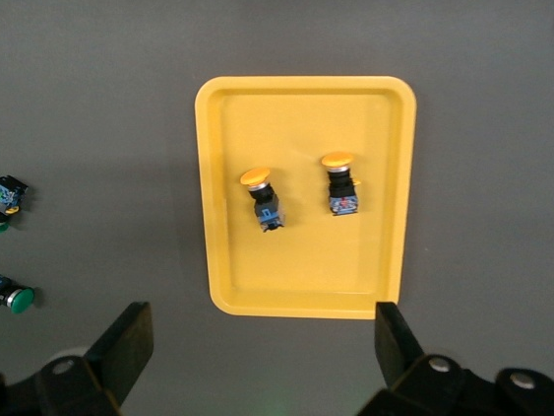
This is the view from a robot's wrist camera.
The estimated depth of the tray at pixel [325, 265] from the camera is 55.2 centimeters.
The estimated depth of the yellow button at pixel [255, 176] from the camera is 48.4 centimeters.
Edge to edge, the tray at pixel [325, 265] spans 26.6 centimeters.
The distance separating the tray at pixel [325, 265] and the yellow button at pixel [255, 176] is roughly 17.4 centimeters.
